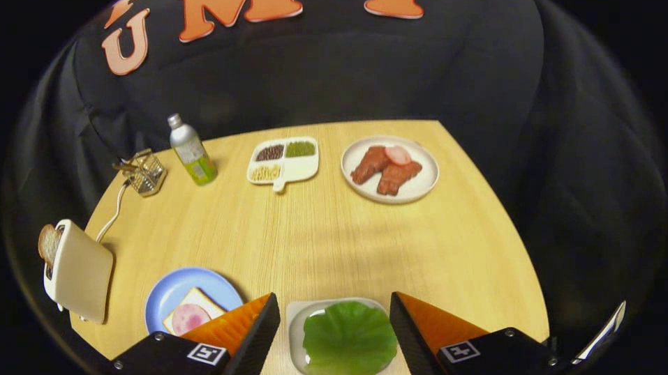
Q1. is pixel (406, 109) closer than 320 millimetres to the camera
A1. No.

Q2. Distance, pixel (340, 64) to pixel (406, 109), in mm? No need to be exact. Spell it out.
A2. Two hundred fifty-one millimetres.

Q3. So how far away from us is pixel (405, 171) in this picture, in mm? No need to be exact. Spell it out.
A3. Four hundred fifty-three millimetres.

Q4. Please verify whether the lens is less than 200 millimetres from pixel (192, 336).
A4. Yes.

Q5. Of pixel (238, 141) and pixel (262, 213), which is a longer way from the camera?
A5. Pixel (238, 141).

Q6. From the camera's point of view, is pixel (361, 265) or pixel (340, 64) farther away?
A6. Pixel (340, 64).

